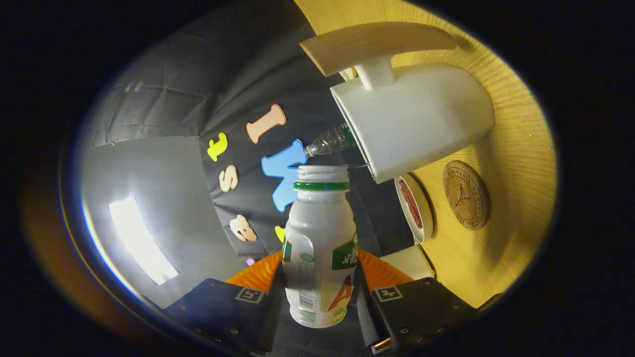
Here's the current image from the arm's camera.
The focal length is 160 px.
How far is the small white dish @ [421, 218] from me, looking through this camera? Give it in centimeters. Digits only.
22.9
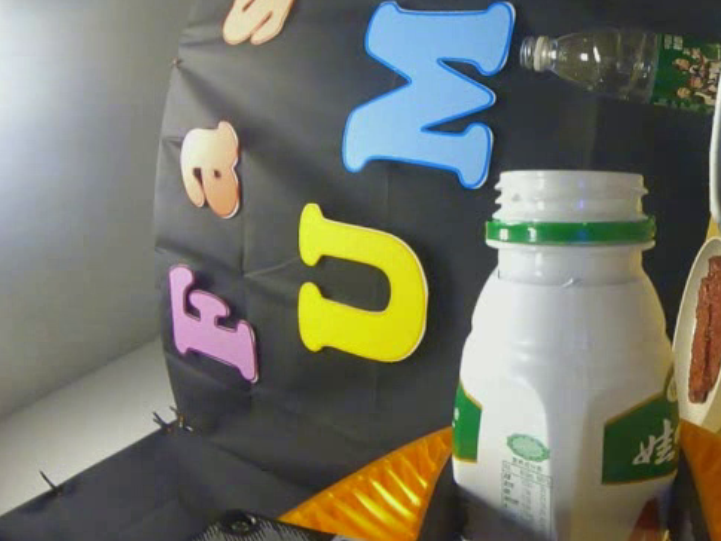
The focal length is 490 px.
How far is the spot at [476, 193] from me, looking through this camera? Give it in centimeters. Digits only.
79.3
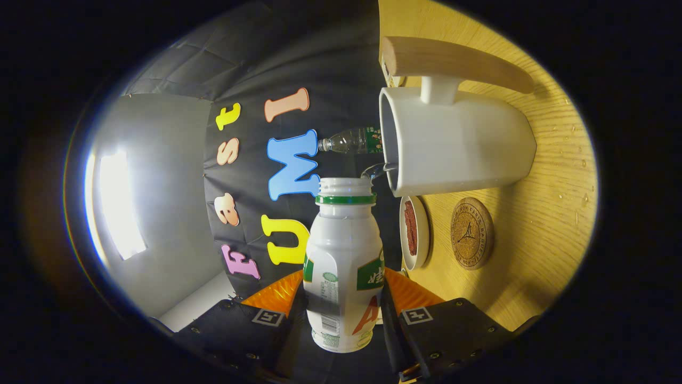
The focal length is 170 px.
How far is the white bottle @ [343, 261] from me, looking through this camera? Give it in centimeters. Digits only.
9.2
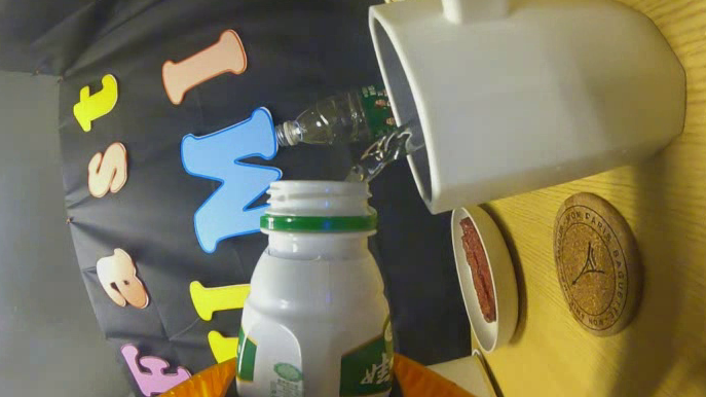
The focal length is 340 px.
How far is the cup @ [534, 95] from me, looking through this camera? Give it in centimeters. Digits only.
7.6
